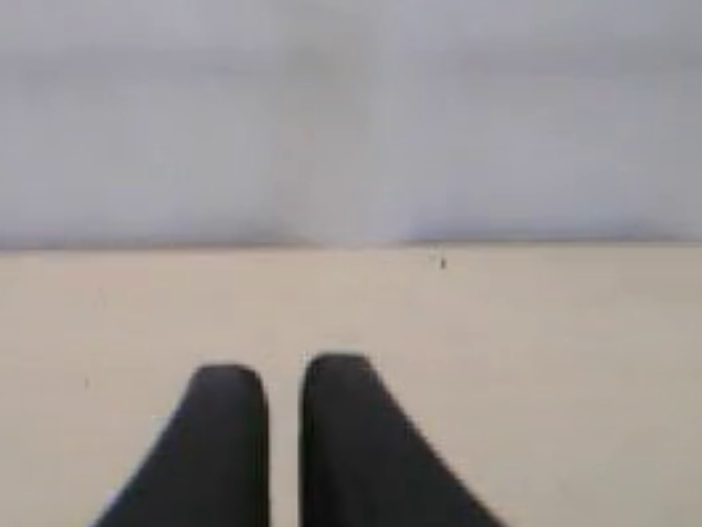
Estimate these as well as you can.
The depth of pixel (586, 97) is 73 cm.
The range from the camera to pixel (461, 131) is 73 cm.
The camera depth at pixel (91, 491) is 53 cm.
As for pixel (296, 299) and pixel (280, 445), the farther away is pixel (296, 299).
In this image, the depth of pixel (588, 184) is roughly 76 cm.
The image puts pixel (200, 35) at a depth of 69 cm.
